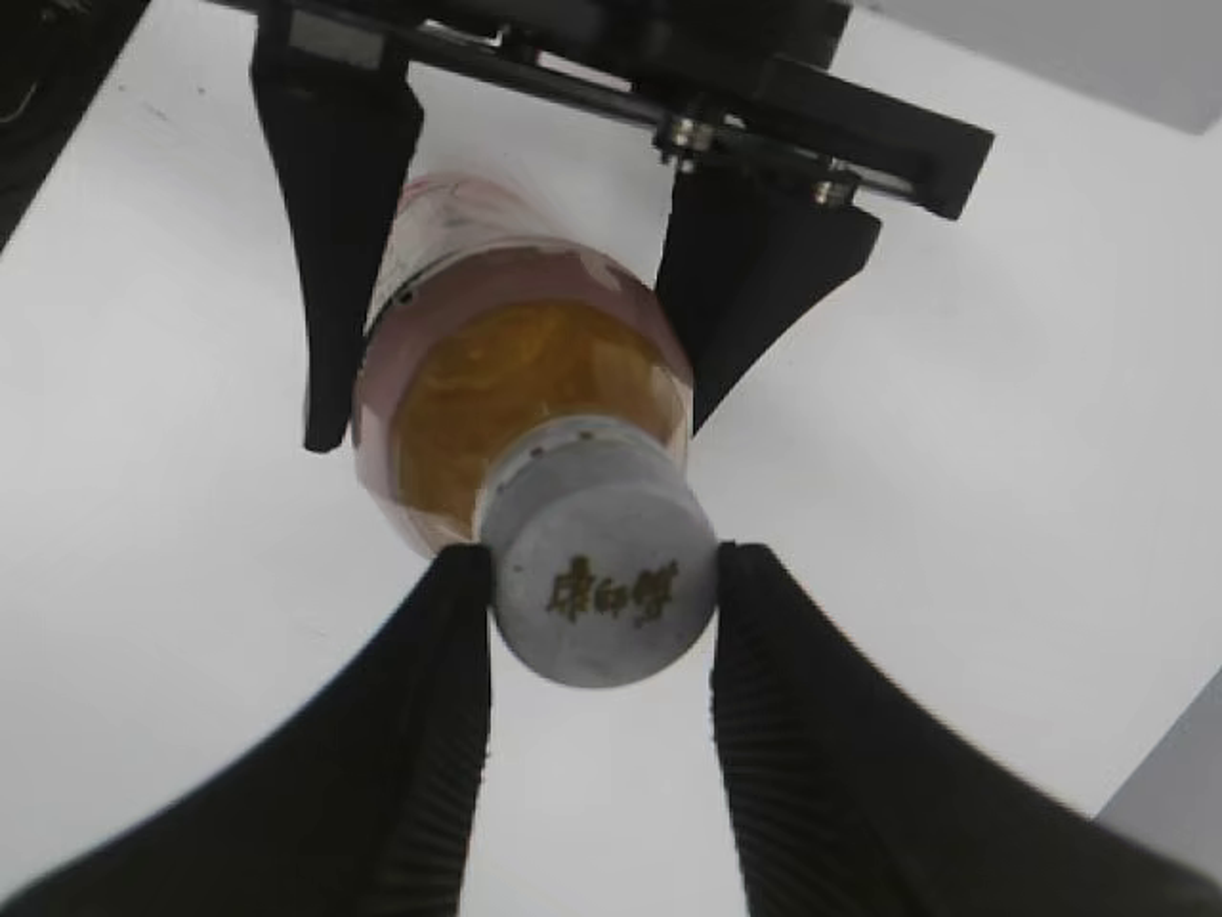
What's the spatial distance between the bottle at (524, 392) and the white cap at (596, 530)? 3.5 cm
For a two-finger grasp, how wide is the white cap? 2.6 cm
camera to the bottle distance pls 13.6 cm
